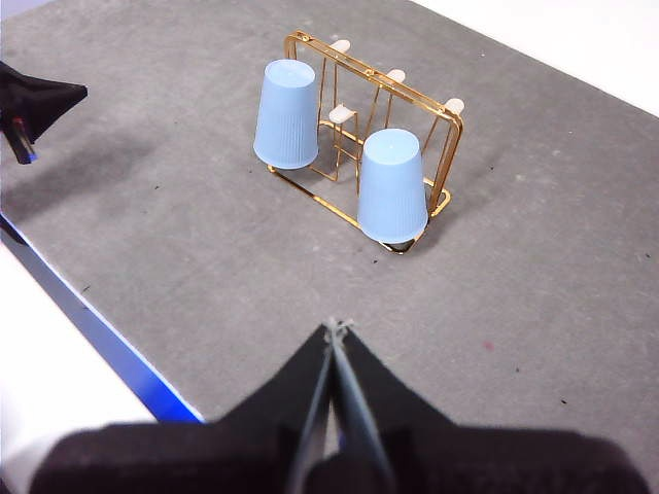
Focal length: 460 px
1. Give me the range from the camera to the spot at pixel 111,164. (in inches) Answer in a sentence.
Seen from the camera, the spot at pixel 111,164 lies at a depth of 24.2 in.
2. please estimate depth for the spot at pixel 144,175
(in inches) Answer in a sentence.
The spot at pixel 144,175 appears at a camera distance of 24.0 in.
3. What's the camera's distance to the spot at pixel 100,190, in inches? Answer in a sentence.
Relative to the camera, the spot at pixel 100,190 sits at a depth of 23.2 in.
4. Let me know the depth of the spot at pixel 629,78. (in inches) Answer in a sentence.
Relative to the camera, the spot at pixel 629,78 sits at a depth of 28.6 in.
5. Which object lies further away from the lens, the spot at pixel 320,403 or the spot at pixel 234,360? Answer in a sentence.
In this photo, of the spot at pixel 320,403 and the spot at pixel 234,360, the more distant one is the spot at pixel 234,360.
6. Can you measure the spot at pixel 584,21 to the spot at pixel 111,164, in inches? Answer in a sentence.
As the crow flies, the spot at pixel 584,21 to the spot at pixel 111,164 is 28.5 in.
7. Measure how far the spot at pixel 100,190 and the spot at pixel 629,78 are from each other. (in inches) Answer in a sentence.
A straight line from the spot at pixel 100,190 to the spot at pixel 629,78 would be 31.2 in long.
